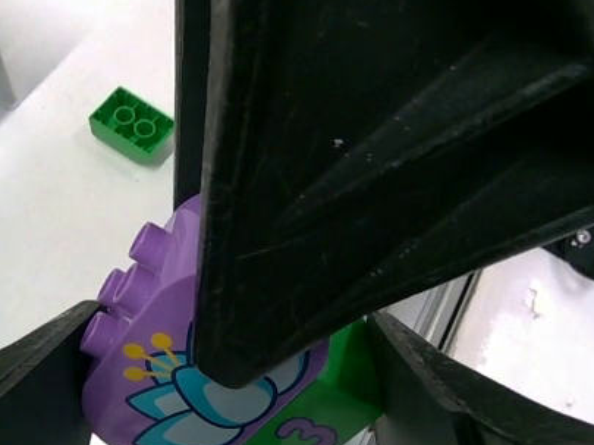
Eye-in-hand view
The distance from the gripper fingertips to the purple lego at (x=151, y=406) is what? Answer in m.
Around 0.035 m to the purple lego at (x=151, y=406).
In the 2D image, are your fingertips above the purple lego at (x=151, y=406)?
Yes.
